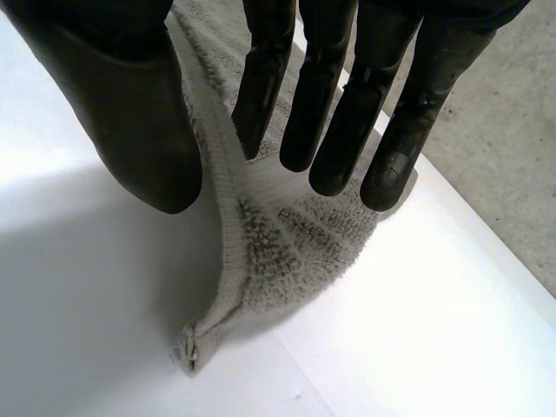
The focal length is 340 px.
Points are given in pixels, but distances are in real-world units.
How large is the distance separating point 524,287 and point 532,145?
215 millimetres

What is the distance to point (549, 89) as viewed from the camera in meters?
0.488

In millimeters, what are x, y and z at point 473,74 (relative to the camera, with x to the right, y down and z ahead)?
(311, -206, 532)

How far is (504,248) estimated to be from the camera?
1.755 ft

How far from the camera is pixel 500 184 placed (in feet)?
1.787

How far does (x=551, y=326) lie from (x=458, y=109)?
0.337 metres

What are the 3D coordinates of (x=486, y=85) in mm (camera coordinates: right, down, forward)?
(329, -186, 526)

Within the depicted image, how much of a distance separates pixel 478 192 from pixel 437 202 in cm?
13.7

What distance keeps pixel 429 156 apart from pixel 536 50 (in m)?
0.203

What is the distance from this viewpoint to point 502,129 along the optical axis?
528mm

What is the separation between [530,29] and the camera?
0.485 m

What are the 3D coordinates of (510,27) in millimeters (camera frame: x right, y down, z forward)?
(344, -261, 496)

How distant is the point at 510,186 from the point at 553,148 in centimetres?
7.6

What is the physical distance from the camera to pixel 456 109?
555 mm

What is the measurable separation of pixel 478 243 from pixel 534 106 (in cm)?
22.5

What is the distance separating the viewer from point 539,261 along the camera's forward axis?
54.0 centimetres

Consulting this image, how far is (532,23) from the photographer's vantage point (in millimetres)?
482

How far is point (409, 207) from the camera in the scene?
416 mm
